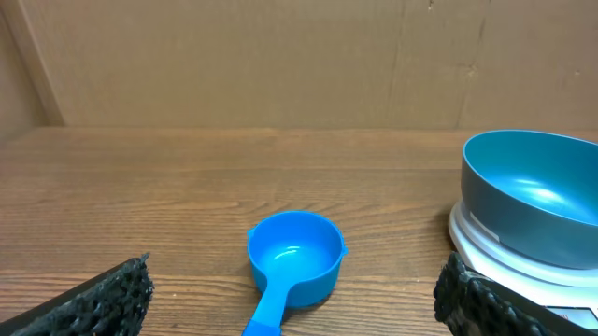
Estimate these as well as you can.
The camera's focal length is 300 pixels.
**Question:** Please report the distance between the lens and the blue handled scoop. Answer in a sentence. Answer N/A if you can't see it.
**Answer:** The depth is 30.9 cm.

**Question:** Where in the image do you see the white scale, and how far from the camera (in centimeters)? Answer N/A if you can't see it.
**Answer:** (504, 251), 27.1 cm

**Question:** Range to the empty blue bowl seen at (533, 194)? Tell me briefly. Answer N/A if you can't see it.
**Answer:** Roughly 34.3 cm.

